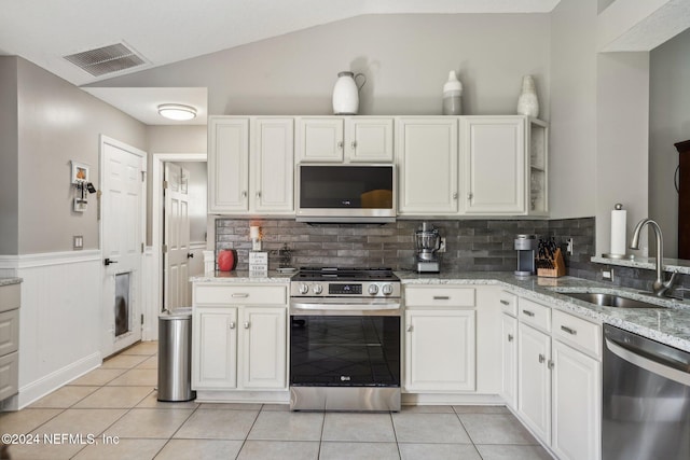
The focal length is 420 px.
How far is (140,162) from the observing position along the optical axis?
4.50 metres

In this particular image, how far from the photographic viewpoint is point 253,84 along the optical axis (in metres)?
3.51

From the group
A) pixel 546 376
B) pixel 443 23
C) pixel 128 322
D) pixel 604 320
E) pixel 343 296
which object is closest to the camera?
pixel 604 320

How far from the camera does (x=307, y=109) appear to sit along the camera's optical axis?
3.50m

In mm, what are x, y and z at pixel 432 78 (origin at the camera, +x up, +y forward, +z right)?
(1281, 3502, 741)

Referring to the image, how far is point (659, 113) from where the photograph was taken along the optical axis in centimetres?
313

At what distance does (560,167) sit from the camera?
320 cm

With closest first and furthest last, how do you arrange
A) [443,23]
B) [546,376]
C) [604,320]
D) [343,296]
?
1. [604,320]
2. [546,376]
3. [343,296]
4. [443,23]

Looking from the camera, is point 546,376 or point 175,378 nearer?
point 546,376

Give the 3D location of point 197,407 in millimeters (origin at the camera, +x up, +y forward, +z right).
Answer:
(-1241, 2898, -1027)

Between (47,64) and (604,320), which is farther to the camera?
(47,64)

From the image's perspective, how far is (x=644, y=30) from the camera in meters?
2.44

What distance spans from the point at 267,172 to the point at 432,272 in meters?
1.49

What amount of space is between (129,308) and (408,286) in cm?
310

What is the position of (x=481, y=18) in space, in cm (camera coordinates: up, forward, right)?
(178, 350, 115)

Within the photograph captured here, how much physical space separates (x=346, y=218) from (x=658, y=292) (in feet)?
6.46

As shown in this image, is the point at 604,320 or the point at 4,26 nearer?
the point at 604,320

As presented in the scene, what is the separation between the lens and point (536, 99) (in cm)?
332

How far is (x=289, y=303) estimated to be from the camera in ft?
9.45

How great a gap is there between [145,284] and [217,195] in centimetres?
199

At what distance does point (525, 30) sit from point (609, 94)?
42.5 inches

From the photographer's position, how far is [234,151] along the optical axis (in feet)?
10.6

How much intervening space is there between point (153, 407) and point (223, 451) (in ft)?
2.83
